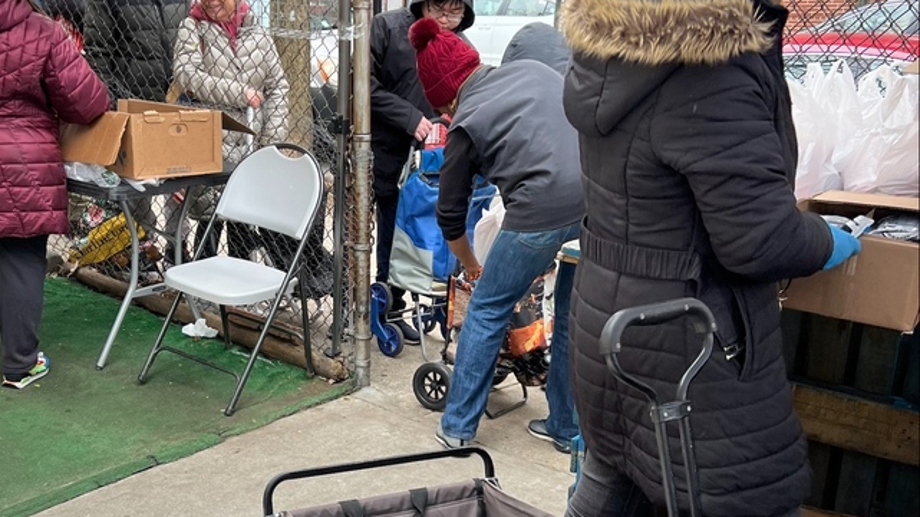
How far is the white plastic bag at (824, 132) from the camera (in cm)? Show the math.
Edge pixels: (818, 63), (827, 191)
Real size ≈ 34.0 cm
Size in the image = sqrt((827 - 818)^2 + (191 - 63)^2) = 128 px
Focal length ≈ 1110 px
Distance from the camera = focal length * real size / size in the image = 1110 * 34.0 / 128 = 294.8 cm
